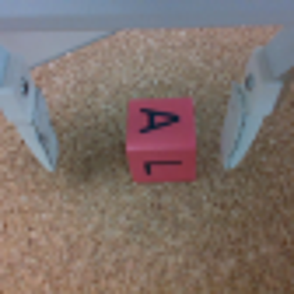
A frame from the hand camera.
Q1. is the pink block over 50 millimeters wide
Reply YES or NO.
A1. NO

